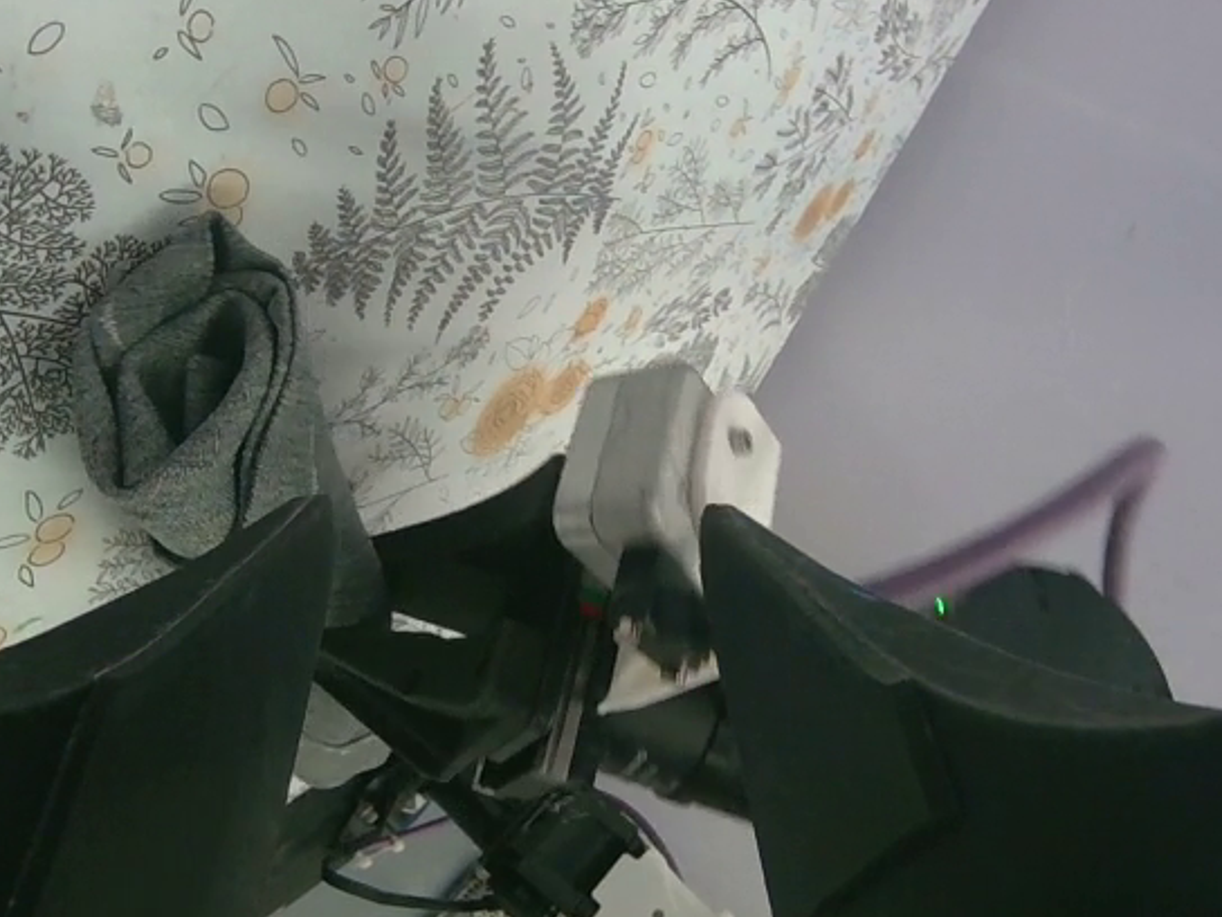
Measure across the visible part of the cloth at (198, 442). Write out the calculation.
Physical size ≈ 5.5 cm
Edge pixels: (90, 474), (320, 406)
Size in pixels = √((320 − 90)² + (474 − 406)²) = 240 px
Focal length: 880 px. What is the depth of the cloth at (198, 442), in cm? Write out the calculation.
Depth = focal length × physical size / size in pixels = 880 × 5.5 / 240 = 20.2 cm
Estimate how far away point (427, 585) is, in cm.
26.2
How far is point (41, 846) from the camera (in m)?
0.061
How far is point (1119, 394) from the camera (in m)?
0.600
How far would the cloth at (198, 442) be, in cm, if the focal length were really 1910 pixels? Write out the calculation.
Depth = focal length × physical size / size in pixels = 1910 × 5.5 / 240 = 43.8 cm
